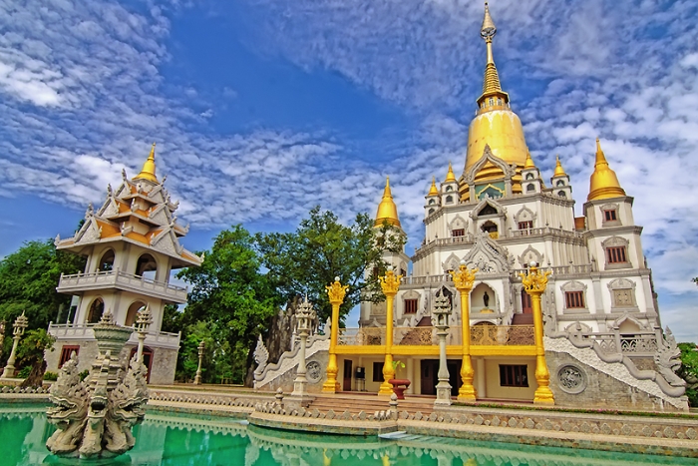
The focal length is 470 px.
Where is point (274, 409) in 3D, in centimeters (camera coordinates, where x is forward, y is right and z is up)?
(1430, -224, -531)

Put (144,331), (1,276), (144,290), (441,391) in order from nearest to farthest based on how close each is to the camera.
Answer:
1. (441,391)
2. (144,331)
3. (144,290)
4. (1,276)

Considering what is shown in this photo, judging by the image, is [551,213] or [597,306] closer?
[597,306]

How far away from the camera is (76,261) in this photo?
30516mm

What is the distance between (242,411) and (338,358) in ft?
20.4

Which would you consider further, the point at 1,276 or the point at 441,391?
the point at 1,276

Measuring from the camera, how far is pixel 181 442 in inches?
471

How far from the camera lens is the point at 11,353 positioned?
78.4 feet

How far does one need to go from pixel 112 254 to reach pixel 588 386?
25422 millimetres

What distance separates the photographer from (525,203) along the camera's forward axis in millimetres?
33781

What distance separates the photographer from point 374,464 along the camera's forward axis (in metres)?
9.97

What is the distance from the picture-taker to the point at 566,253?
1239 inches

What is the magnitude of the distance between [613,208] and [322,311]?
1952 centimetres

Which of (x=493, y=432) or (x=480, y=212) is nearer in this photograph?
(x=493, y=432)

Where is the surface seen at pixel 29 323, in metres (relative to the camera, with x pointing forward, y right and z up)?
(28.59, -19.24, -5.46)

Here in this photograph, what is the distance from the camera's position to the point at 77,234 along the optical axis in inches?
1079

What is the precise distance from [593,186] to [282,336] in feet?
74.0

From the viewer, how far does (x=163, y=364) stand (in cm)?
2589

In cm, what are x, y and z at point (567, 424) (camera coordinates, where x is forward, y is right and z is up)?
(1225, 565, -494)

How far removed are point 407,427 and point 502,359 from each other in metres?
7.88

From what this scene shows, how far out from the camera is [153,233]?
28156 mm

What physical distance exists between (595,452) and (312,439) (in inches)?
274

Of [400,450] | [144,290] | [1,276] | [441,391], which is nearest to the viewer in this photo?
[400,450]
